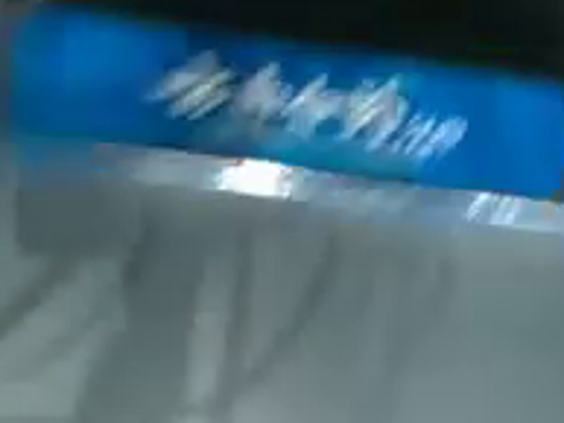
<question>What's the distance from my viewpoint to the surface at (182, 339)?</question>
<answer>roughly 26.8 cm</answer>
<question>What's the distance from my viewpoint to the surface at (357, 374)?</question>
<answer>roughly 28.0 cm</answer>
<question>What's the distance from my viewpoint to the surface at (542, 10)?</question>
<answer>roughly 30.0 cm</answer>
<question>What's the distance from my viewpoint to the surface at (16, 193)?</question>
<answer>roughly 25.9 cm</answer>
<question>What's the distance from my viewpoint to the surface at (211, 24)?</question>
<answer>roughly 27.2 cm</answer>
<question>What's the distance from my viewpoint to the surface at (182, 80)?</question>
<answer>roughly 22.5 cm</answer>
